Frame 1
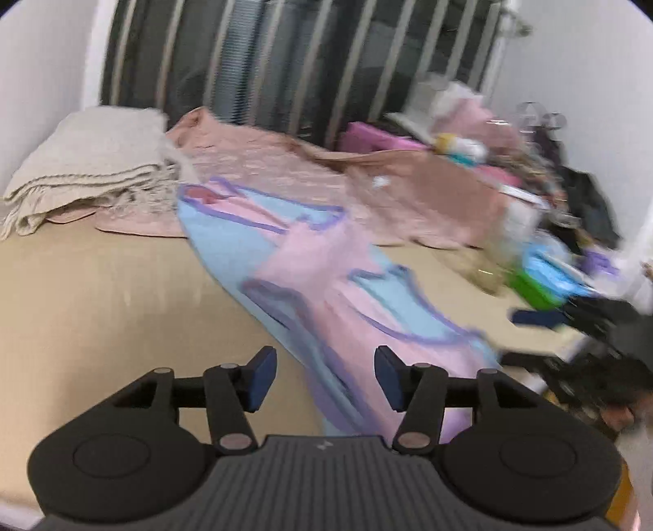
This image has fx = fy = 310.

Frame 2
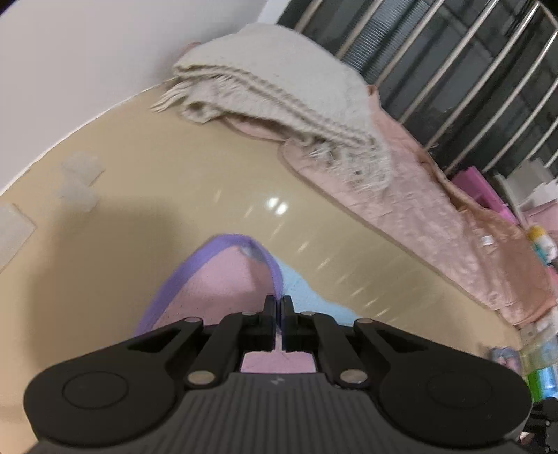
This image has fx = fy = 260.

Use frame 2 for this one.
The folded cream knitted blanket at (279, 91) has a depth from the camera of 0.277 metres.
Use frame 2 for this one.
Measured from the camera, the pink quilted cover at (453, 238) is 0.448 metres away.
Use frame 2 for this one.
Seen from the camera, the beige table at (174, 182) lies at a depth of 0.202 metres.
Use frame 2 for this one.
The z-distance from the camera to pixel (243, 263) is 0.177 metres.
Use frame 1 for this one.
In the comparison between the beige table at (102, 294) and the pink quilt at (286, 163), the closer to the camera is the beige table.
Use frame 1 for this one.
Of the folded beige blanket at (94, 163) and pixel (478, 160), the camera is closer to the folded beige blanket at (94, 163).
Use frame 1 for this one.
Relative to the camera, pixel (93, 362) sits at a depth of 0.185 metres.
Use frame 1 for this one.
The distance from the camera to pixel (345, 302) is 0.319 metres.
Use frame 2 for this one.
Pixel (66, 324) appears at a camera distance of 0.099 metres.
